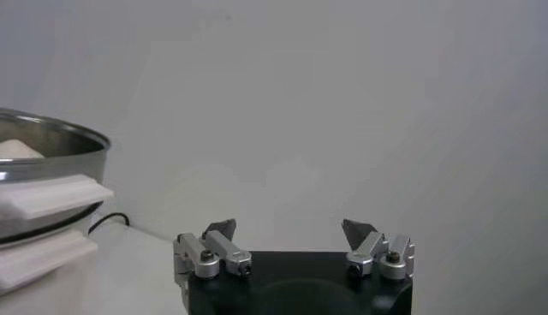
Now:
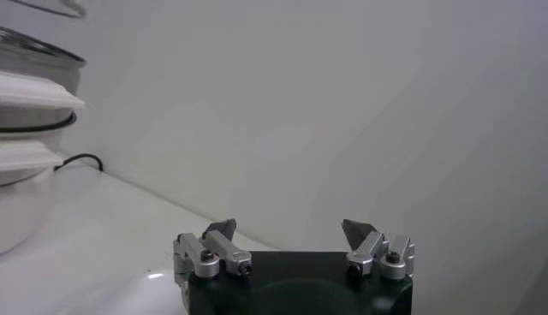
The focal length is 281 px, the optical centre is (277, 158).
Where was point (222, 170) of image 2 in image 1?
[243, 218]
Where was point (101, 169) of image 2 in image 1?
[128, 224]
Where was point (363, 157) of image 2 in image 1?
[381, 196]
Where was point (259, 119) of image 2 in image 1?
[274, 166]
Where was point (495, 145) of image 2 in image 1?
[517, 173]
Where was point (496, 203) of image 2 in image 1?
[527, 232]
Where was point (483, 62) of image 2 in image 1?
[492, 92]
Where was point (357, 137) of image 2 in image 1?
[373, 176]
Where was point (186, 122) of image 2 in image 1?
[204, 174]
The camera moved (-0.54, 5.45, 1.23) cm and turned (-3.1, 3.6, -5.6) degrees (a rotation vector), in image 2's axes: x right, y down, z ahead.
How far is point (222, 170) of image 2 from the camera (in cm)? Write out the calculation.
In image 1: (243, 218)
Lens distortion: small
With the camera's turn undone = (243, 218) rotated by (3.1, -3.6, 5.6) degrees = (220, 198)
Disparity in y = 198 − 170 = 28 px
Pixels from centre = 198 − 158 = 40 px
Depth = (focal length × move down − pixels from centre × move ahead) ÷ disparity = (281 × 5.45 − 40 × 1.23) ÷ 28 = (1531.45 − 49.2) ÷ 28 = 1482.25 ÷ 28 = 52.9 cm
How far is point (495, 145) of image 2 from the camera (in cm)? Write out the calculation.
In image 1: (517, 173)
Lens distortion: small
With the camera's turn undone = (517, 173) rotated by (3.1, -3.6, 5.6) degrees = (486, 179)
Disparity in y = 179 − 145 = 34 px
Pixels from centre = 179 − 158 = 21 px
Depth = (focal length × move down − pixels from centre × move ahead) ÷ disparity = (281 × 5.45 − 21 × 1.23) ÷ 34 = (1531.45 − 25.83) ÷ 34 = 1505.62 ÷ 34 = 44.3 cm
